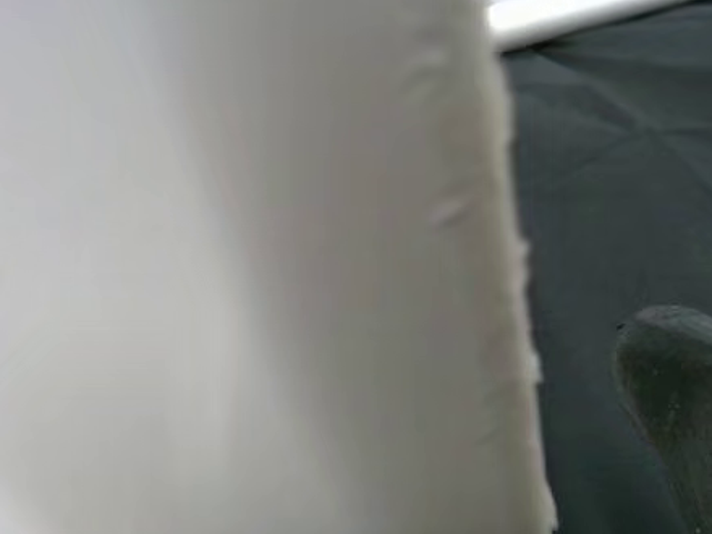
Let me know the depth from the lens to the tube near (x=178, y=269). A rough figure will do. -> Depth: 7 centimetres.
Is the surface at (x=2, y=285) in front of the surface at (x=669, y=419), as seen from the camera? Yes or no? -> Yes.
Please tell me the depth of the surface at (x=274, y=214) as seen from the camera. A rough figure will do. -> Looks like 8 centimetres.
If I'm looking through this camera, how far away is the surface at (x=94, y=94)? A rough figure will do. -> It's 7 centimetres away.
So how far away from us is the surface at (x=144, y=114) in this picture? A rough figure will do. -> Approximately 8 centimetres.
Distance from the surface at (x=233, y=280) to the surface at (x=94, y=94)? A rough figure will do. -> It comes to 3 centimetres.
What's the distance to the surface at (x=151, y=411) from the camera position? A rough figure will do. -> Somewhere near 6 centimetres.
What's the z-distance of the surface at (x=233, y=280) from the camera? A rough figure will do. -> Looks like 7 centimetres.
